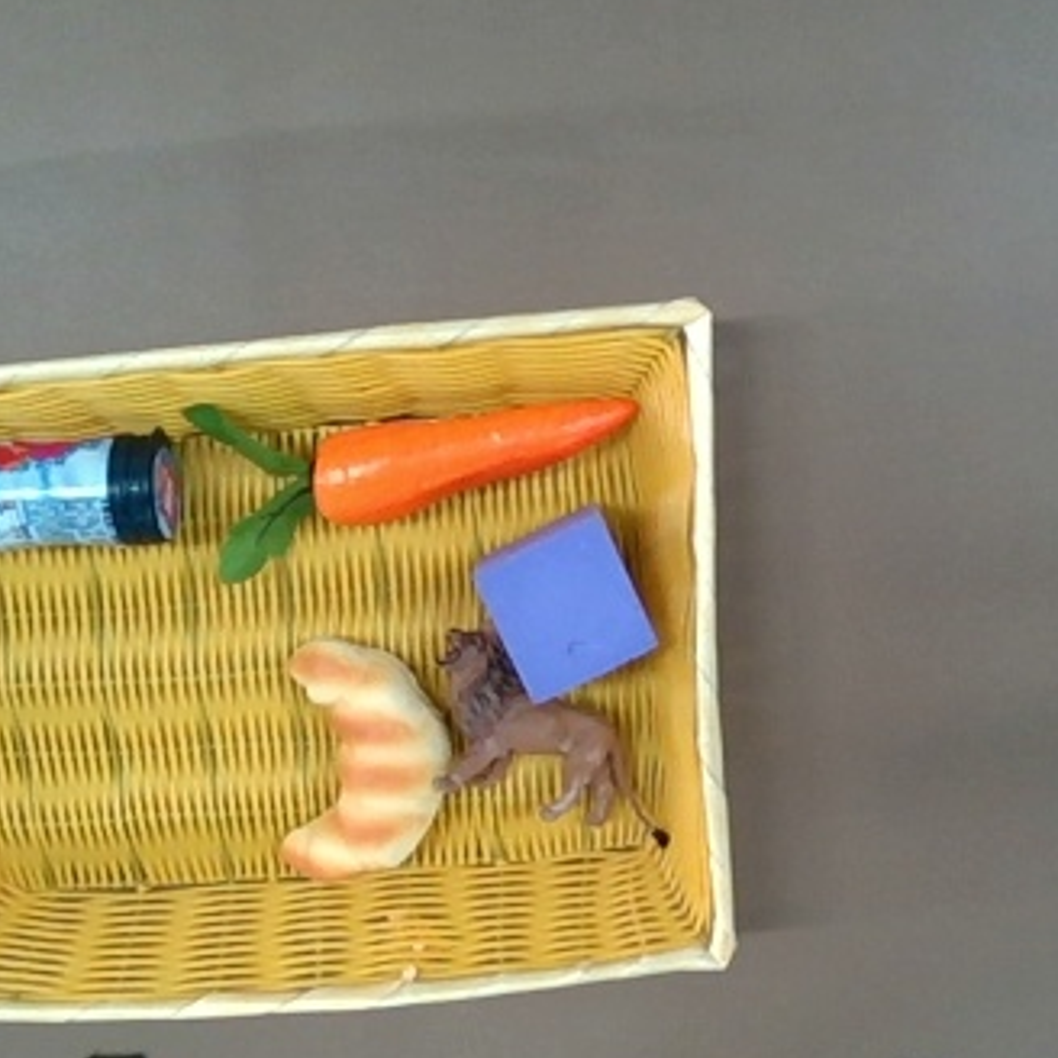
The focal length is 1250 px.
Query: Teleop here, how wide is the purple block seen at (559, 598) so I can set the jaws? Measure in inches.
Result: 2.3 in.
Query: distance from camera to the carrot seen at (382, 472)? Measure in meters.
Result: 0.526 m.
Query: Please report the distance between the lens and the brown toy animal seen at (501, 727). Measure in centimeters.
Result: 56.1 cm.
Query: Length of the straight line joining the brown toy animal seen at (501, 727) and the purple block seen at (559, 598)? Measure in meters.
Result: 0.073 m.
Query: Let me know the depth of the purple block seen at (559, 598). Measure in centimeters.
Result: 52.4 cm.
